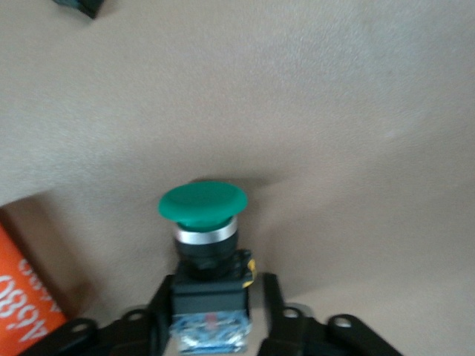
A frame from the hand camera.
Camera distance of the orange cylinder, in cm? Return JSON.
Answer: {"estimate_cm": 13.7}
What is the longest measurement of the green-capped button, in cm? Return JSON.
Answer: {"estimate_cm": 3.7}
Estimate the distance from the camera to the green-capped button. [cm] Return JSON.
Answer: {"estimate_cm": 12.0}
